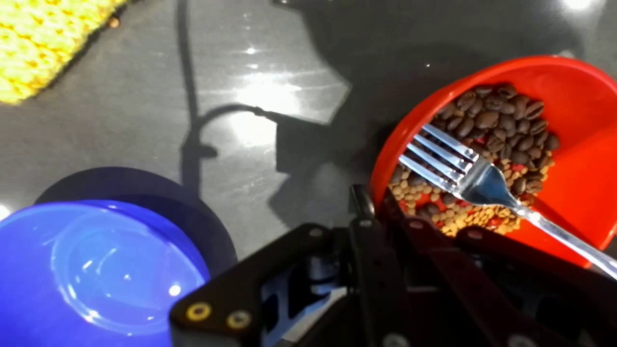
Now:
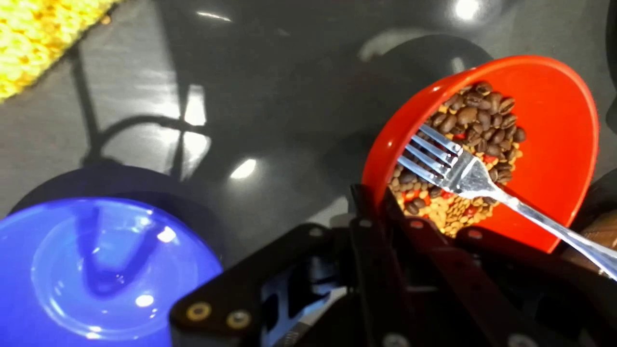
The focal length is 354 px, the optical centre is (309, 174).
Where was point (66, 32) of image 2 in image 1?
[69, 36]
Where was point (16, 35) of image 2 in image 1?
[22, 40]
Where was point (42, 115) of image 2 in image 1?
[59, 115]
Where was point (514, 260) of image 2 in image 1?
on the gripper
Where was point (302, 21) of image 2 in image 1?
[318, 21]
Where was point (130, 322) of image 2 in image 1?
[138, 318]
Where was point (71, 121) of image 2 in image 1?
[85, 122]
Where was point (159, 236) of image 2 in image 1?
hidden
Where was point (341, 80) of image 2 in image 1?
[362, 87]
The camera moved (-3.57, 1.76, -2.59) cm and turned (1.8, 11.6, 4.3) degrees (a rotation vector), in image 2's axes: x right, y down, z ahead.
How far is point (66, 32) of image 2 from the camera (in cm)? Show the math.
Match in image 1: (69, 36)
Lens distortion: small
Without the rotation = (69, 36) rotated by (-1.8, -11.6, -4.3) degrees = (-62, 49)
Disparity in x = -62 - 66 = -128 px
Pixels from centre = -62 - 309 = -371 px
Depth = (focal length * move right - pixels from centre * move ahead) / disparity = (354 * (-3.57) - (-371) * (-2.59)) / (-128) = (-1263.78 - 960.89) / (-128) = -2224.67 / (-128) = 17.4 cm
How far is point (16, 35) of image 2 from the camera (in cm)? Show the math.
Match in image 1: (22, 40)
Lens distortion: small
Without the rotation = (22, 40) rotated by (-1.8, -11.6, -4.3) degrees = (-129, 53)
Disparity in x = -129 - 16 = -145 px
Pixels from centre = -129 - 309 = -438 px
Depth = (focal length * move right - pixels from centre * move ahead) / disparity = (354 * (-3.57) - (-438) * (-2.59)) / (-145) = (-1263.78 - 1134.42) / (-145) = -2398.2 / (-145) = 16.5 cm
